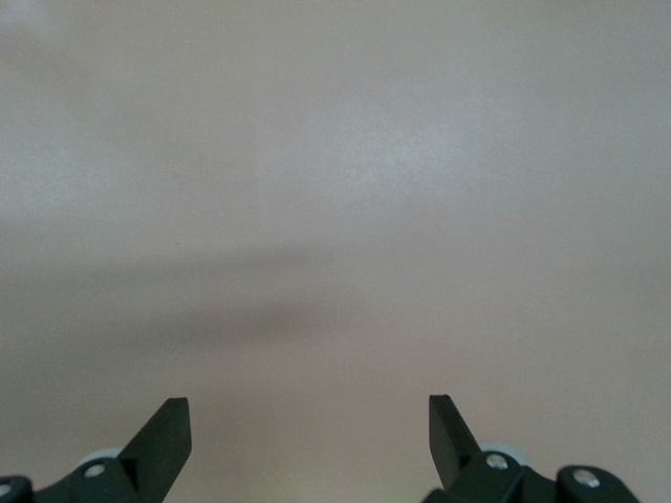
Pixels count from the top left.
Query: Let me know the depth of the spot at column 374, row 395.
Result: ~66.1 centimeters
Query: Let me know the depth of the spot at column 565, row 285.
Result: ~63.6 centimeters
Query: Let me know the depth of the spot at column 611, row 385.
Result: ~66.2 centimeters
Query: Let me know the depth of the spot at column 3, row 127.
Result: ~59.2 centimeters
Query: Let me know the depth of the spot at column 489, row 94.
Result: ~59.1 centimeters
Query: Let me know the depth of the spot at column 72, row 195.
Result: ~60.8 centimeters
